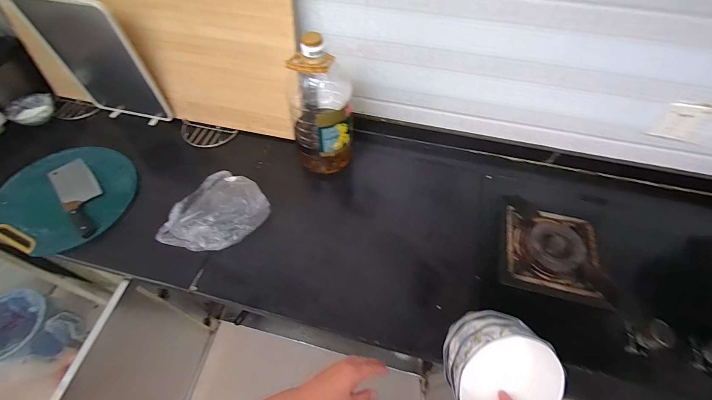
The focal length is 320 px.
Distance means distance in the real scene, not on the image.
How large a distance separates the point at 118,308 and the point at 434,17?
0.99 m

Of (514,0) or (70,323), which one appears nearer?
(514,0)

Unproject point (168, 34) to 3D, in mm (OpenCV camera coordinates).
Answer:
(-492, -434, 836)

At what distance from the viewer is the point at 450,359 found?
0.39 m

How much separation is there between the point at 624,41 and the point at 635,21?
3.7 centimetres

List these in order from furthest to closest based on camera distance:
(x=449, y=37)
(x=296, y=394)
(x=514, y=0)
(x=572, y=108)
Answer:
(x=572, y=108)
(x=449, y=37)
(x=514, y=0)
(x=296, y=394)

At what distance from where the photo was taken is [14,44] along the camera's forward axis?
36.27 inches

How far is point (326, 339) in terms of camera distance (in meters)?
1.25

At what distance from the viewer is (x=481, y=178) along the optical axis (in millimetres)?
882

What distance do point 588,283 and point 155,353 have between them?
1190mm

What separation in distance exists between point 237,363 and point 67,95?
112.5 cm

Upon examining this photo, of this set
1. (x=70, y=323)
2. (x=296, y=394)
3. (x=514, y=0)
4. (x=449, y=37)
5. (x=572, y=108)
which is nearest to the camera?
(x=296, y=394)

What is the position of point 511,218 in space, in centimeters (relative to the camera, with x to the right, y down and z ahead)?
(39.2, 4.7, 80.2)

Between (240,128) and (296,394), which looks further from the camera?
(240,128)

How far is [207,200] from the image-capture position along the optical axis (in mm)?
745

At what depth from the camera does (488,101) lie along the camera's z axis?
2.651 feet

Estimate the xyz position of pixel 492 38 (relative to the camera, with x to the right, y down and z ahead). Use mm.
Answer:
(293, -347, 684)

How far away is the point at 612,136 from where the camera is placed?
2.619ft

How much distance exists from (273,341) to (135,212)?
0.71 m

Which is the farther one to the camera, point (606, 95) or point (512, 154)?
point (512, 154)

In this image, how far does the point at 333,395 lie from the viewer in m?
0.43

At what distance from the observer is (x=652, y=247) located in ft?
2.63

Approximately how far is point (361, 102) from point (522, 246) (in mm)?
559
